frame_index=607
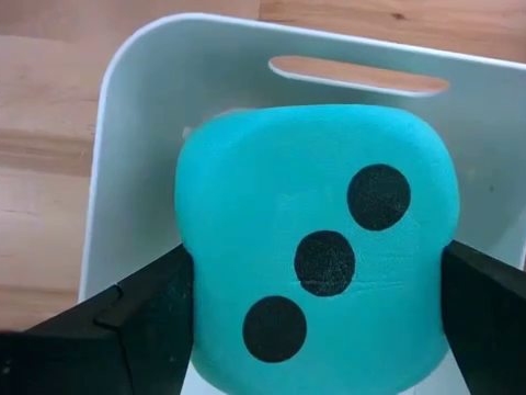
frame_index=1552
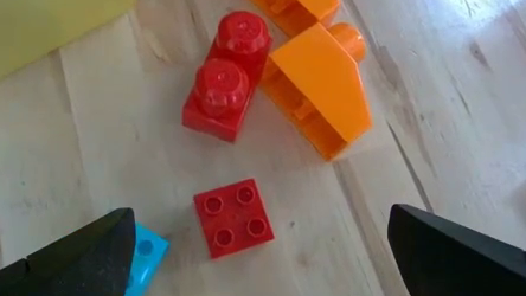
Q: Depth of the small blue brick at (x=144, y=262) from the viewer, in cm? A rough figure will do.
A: 17 cm
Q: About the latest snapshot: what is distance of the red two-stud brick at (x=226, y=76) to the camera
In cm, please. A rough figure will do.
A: 19 cm
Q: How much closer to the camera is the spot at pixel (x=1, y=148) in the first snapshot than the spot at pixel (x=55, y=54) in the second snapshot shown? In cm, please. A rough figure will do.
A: 4 cm
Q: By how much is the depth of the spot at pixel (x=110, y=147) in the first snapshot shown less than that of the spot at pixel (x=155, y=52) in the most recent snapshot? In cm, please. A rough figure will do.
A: 13 cm
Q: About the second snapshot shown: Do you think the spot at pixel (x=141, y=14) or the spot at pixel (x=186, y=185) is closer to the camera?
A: the spot at pixel (x=186, y=185)
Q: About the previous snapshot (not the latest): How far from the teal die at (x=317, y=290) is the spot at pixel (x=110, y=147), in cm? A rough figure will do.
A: 7 cm
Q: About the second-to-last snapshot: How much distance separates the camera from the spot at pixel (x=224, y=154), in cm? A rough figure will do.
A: 9 cm
